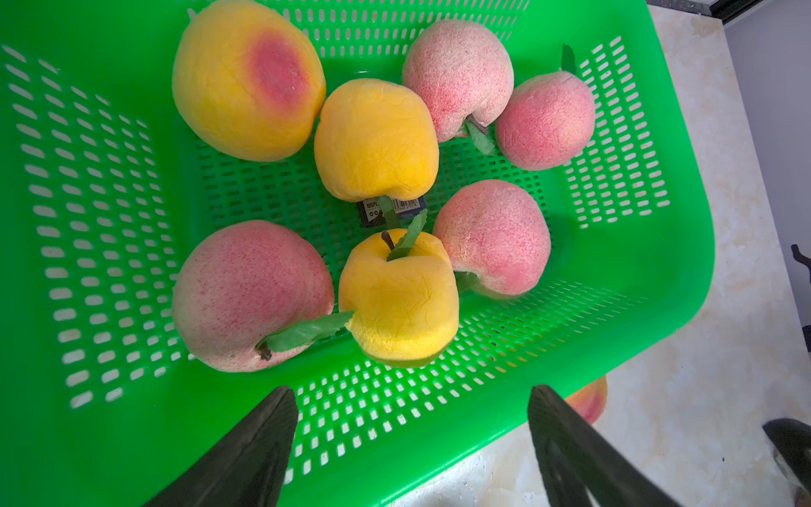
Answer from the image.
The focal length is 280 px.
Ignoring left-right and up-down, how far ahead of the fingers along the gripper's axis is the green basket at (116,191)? about 66 mm
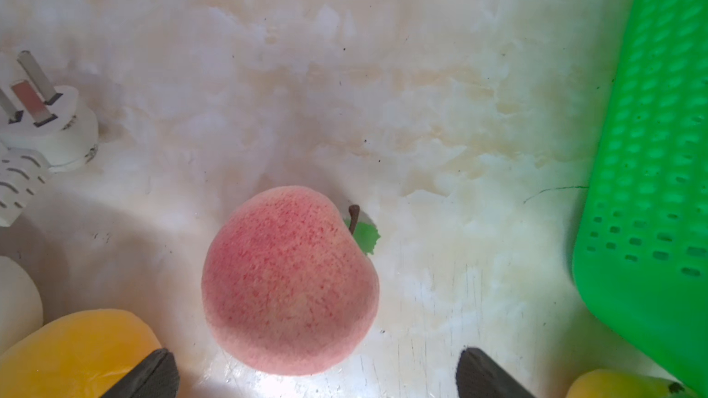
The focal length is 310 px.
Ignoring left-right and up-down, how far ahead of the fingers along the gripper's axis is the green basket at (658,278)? about 31 mm
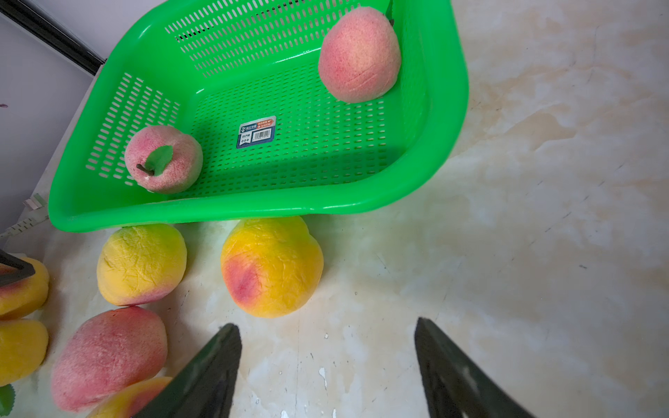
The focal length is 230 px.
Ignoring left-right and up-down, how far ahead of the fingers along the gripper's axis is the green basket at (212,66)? about 318 mm
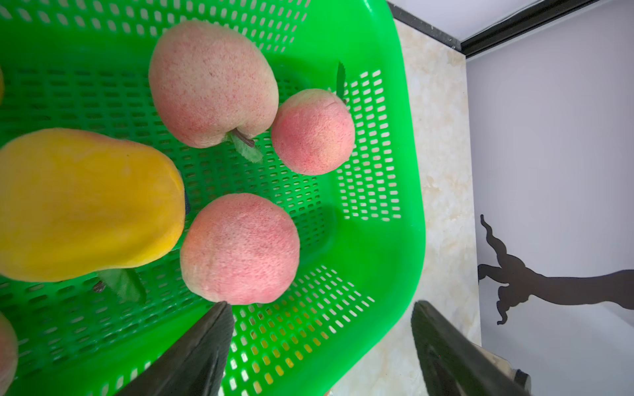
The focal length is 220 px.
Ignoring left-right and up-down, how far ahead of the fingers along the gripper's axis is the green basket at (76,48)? about 98 mm
